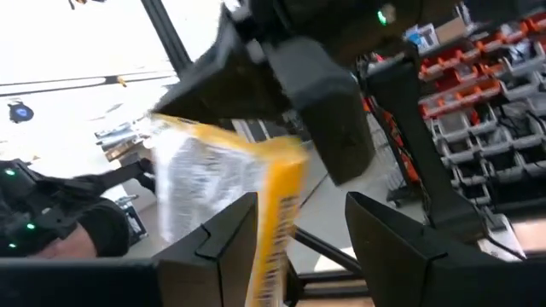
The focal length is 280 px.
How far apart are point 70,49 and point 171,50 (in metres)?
2.88

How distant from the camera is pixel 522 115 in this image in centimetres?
167.1

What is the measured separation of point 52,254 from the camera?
1.593 ft

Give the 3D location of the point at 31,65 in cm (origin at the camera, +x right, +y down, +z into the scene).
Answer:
(-223.3, -83.1, 250.7)

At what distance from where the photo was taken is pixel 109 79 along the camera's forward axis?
2.97 meters

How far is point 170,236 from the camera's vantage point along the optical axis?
0.15 meters

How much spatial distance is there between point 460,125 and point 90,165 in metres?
3.87

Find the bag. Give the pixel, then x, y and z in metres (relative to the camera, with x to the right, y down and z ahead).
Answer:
(227,184), at (-0.022, 0.014, 0.131)

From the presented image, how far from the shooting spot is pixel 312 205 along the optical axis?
3521 mm

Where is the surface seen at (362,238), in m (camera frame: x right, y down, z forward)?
(0.029, 0.027, 0.090)

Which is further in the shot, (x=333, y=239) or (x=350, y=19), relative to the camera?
(x=333, y=239)

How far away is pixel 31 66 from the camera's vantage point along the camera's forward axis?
8.221ft

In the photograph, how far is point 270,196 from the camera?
118 millimetres

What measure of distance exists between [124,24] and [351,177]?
3576 mm

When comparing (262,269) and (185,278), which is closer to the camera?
(185,278)

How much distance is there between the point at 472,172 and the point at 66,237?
2.17 metres

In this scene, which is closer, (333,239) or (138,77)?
(333,239)

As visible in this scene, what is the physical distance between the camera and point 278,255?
13.2 centimetres
